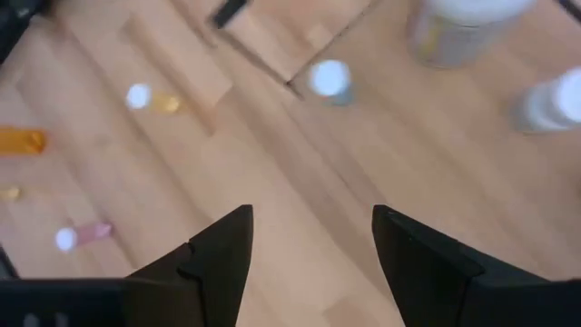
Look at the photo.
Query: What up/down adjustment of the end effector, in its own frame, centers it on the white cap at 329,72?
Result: 4.5 centimetres up
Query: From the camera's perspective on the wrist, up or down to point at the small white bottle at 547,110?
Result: up
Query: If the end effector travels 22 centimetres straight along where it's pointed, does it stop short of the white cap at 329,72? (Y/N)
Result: N
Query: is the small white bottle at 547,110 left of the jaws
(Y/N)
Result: N
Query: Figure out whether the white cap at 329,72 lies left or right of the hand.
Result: right
